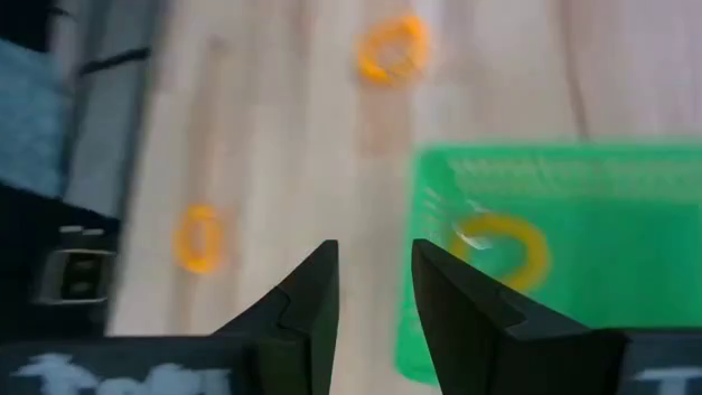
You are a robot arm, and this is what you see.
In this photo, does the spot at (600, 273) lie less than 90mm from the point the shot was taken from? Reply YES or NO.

NO

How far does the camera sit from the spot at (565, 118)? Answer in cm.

About 21.4cm

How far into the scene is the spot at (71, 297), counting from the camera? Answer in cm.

About 29.3cm

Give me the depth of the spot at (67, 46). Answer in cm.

About 214.4cm

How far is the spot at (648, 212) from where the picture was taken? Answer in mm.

About 186mm

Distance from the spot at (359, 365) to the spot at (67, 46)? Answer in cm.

About 276.0cm

